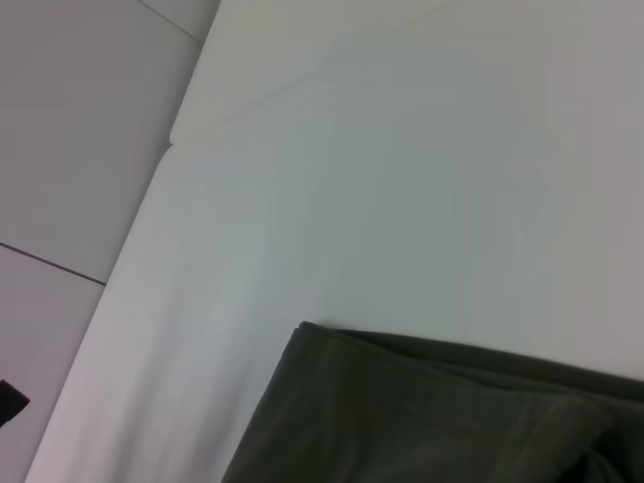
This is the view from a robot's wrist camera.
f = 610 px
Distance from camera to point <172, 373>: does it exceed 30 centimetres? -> yep
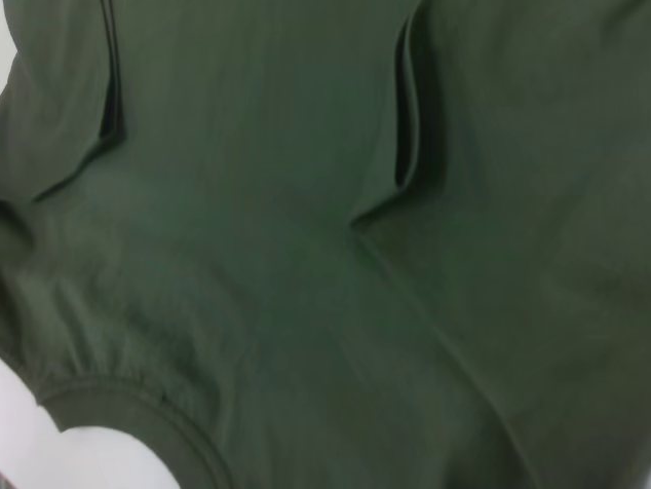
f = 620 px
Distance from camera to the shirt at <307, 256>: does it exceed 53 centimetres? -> nope
